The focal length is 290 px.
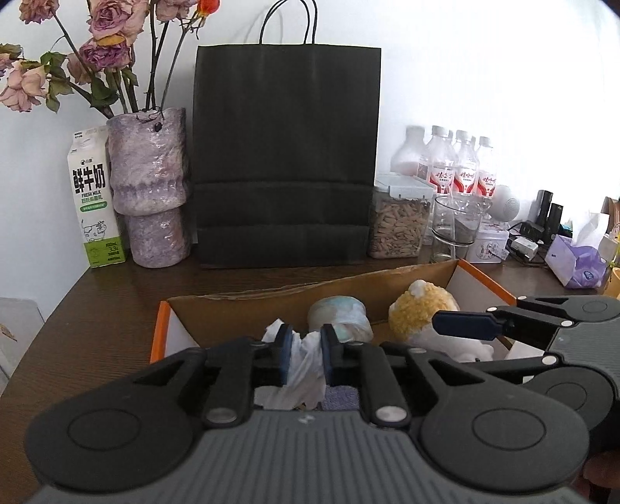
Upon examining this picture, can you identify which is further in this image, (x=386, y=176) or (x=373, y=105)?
(x=386, y=176)

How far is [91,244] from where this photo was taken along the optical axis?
38.8cm

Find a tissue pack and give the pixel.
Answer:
(577, 260)

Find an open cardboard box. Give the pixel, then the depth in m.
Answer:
(271, 297), 0.260 m

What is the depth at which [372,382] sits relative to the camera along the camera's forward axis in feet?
0.23

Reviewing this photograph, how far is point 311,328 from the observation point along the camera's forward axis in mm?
254

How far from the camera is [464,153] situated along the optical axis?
18.46 inches

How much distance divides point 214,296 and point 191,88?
360mm

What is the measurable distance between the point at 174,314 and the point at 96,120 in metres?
0.43

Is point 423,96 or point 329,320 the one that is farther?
point 423,96

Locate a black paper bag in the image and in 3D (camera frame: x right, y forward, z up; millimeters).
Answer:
(287, 155), at (-27, 374, 140)

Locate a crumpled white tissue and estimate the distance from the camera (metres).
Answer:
(306, 372), 0.127 metres

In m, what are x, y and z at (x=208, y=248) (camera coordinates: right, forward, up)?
(-0.146, 0.411, 0.016)

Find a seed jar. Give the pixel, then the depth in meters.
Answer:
(399, 221), 0.437 meters

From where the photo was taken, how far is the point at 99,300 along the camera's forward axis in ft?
1.09

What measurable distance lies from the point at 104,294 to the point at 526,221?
2.961 ft

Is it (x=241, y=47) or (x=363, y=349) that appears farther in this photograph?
(x=241, y=47)

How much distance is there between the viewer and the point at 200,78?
0.31 meters

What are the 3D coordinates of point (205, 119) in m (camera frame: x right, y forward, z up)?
(-0.134, 0.335, 0.185)

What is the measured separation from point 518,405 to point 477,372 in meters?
0.02

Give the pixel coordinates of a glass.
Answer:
[453,229]

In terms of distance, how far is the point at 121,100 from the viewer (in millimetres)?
281

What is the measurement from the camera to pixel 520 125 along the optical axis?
1.587 feet
